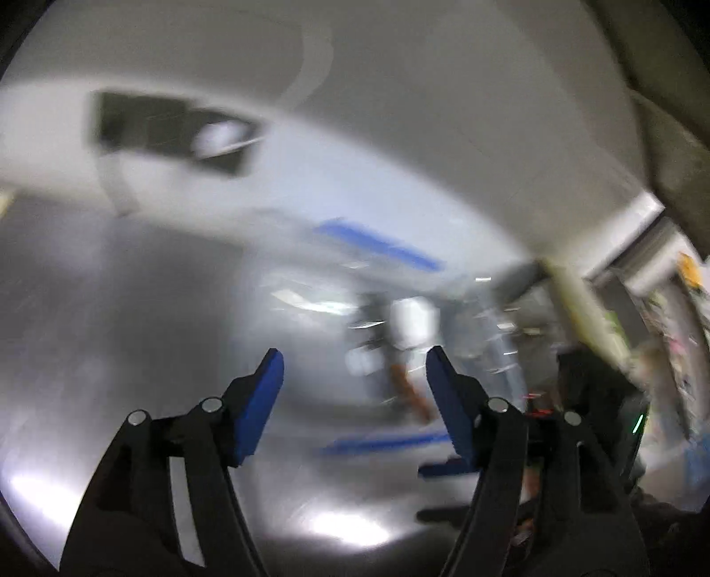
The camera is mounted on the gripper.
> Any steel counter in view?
Yes
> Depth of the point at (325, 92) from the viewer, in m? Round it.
0.26 m
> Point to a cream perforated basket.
No cream perforated basket in this image
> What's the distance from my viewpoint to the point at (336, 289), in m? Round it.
0.49 m
